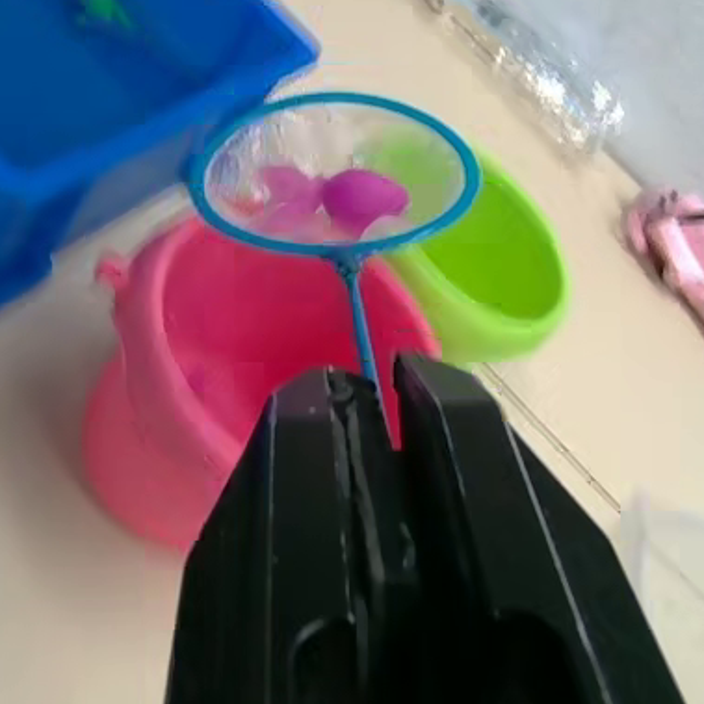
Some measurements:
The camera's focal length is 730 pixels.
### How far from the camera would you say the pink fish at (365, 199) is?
19.2 centimeters

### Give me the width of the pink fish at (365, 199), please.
1.8 centimeters

